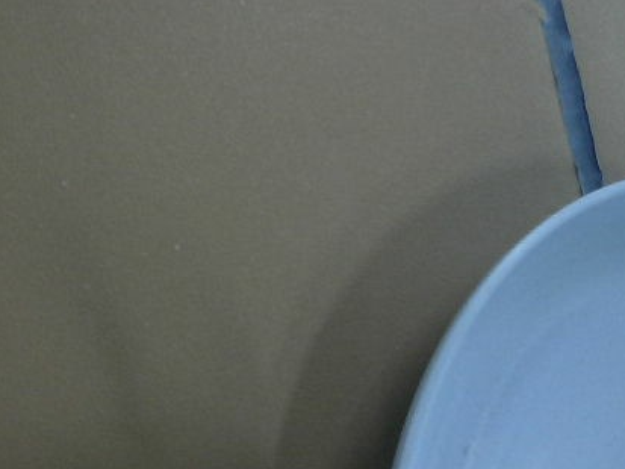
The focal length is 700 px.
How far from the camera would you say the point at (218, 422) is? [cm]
16.2cm
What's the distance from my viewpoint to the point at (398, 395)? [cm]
17.8cm
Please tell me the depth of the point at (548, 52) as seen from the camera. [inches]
8.3in
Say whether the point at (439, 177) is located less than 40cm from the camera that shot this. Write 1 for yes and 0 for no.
1
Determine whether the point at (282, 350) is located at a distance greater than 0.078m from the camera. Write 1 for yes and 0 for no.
1
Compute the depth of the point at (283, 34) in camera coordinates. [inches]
7.2in
